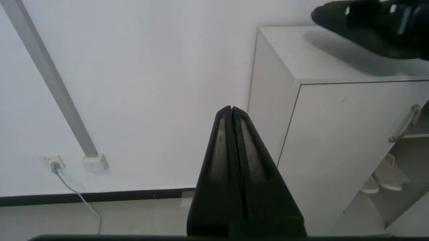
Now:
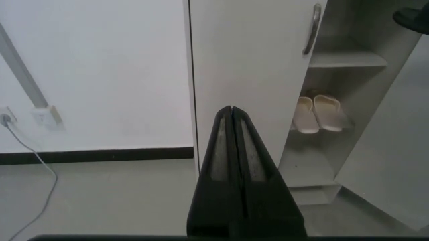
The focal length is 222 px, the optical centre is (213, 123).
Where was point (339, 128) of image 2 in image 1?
[399, 188]
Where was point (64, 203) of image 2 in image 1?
out of view
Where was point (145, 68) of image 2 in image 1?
[201, 122]
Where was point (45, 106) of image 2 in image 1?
[96, 154]
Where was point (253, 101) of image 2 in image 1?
[333, 180]
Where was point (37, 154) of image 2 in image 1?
[80, 195]
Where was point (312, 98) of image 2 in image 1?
hidden
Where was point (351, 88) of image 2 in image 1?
[409, 145]
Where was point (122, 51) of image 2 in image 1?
[180, 108]
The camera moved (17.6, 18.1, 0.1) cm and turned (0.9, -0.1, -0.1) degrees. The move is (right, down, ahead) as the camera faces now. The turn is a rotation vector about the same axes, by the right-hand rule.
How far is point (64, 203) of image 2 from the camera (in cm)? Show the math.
Match in image 1: out of view, so can't triangulate
Depth by eye ≈ 81.1 cm
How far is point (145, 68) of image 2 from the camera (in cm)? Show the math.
Match in image 1: (201, 122)
Lens distortion: small
Corrected for the turn = (201, 122) rotated by (-0.9, 0.1, 0.1) degrees = (201, 125)
Shift in y = 125 − 68 = 57 px
Pixels from centre = 125 − 123 = 2 px
Depth = (focal length × move down − pixels from centre × move ahead) ÷ shift = (222 × 18.1 − 2 × 0.1) ÷ 57 = (4018.2 − 0.2) ÷ 57 = 4018 ÷ 57 = 70.5 cm
